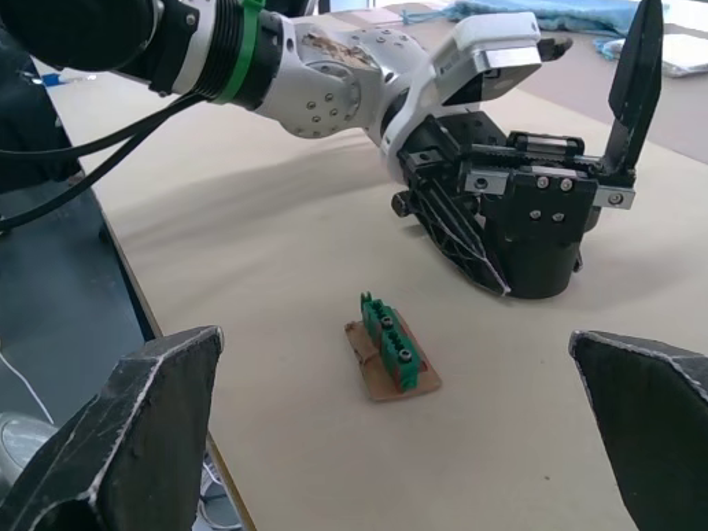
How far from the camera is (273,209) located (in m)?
0.34

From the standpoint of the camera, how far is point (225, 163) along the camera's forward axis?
1.318 ft

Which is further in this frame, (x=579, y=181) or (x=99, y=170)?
(x=99, y=170)

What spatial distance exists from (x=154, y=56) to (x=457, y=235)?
18.1 centimetres

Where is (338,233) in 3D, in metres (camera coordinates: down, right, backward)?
(-0.018, -0.009, -0.318)

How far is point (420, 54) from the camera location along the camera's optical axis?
34.4 centimetres

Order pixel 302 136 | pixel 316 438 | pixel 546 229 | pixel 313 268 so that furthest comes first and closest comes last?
pixel 302 136 → pixel 313 268 → pixel 546 229 → pixel 316 438

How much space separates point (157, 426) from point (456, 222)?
8.64 inches

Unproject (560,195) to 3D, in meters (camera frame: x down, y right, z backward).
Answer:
(-0.030, 0.089, -0.231)

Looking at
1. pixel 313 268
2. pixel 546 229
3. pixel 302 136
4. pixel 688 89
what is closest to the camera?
pixel 546 229

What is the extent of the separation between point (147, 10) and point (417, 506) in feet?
0.80

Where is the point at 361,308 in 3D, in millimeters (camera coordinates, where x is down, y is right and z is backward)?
(20, 4, -249)

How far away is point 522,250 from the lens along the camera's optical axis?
250mm

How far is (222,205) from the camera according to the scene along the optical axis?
0.35 metres

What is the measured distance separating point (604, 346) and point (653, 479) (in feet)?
0.07

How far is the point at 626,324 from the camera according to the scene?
0.807 feet

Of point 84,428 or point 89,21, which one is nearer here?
point 84,428

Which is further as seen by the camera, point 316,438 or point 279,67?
point 279,67

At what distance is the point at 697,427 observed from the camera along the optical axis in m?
0.07

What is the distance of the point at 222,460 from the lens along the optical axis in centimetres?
19.3

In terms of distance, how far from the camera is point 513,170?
0.23m

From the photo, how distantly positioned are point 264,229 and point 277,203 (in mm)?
31

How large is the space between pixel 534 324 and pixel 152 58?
234 mm
